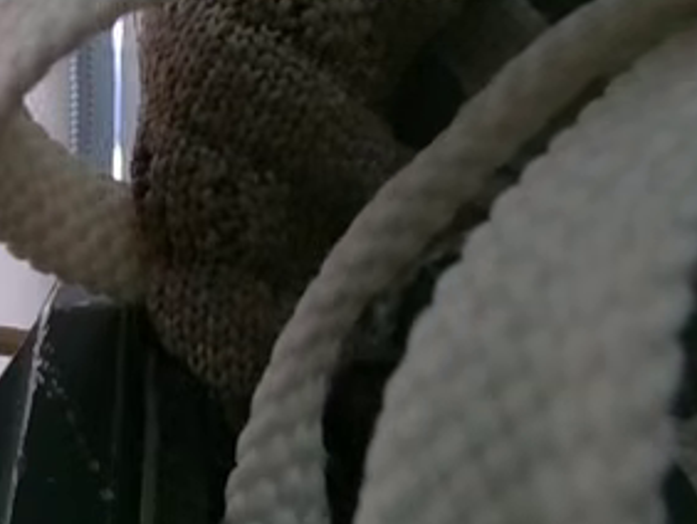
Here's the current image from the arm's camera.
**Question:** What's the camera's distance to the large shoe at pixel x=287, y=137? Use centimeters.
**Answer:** 7.0

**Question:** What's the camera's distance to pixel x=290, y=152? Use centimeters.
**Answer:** 7.1

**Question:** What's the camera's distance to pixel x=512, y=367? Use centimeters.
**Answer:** 5.8

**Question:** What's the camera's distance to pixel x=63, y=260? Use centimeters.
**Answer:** 7.1

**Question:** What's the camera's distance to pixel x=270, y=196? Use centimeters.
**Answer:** 7.1

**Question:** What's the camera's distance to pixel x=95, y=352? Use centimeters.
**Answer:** 6.7

